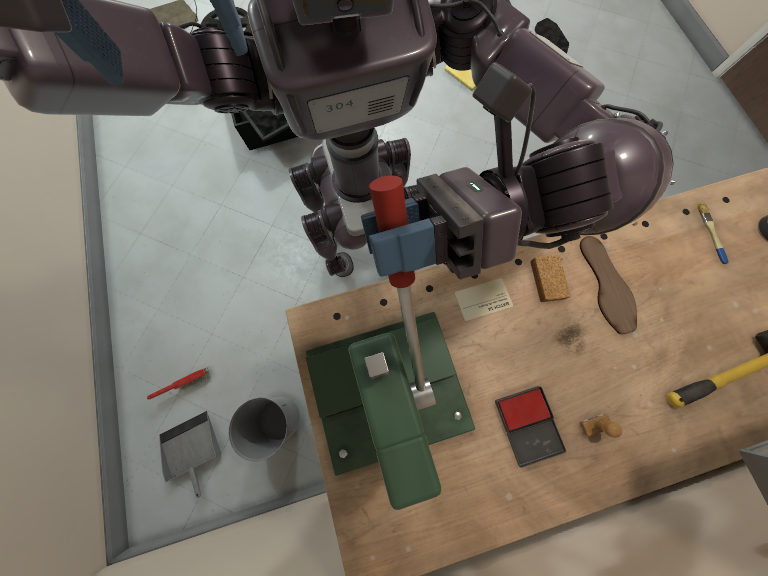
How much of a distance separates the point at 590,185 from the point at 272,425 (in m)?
1.636

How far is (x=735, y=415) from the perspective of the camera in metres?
0.702

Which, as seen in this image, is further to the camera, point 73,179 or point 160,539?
point 73,179

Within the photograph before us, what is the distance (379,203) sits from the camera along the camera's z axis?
23.9cm

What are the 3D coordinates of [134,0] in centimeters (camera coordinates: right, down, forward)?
(-178.7, -205.9, 222.9)

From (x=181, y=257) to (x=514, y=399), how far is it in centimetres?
181.6

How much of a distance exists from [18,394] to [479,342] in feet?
5.507

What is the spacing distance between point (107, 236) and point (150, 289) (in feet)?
1.432

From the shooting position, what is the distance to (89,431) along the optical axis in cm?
139.1

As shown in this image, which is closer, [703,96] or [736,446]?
[736,446]

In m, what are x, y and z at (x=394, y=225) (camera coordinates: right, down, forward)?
(0.008, -0.050, 0.251)

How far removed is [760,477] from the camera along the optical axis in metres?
0.447

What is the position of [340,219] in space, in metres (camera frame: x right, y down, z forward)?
(-0.166, -0.261, 1.184)

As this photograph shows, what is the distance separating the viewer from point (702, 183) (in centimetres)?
183.4

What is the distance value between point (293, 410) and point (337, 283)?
2.185ft

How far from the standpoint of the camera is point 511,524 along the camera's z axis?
2.141ft

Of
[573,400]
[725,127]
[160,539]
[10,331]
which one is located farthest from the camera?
[725,127]

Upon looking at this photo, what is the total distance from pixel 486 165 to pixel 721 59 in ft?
5.518

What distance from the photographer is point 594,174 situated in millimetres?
252

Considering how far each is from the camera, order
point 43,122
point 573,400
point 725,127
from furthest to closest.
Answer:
point 725,127 → point 43,122 → point 573,400

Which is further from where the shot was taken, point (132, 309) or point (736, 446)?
point (132, 309)

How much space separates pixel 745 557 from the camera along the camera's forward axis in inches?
18.76

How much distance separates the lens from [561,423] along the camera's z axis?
701 millimetres
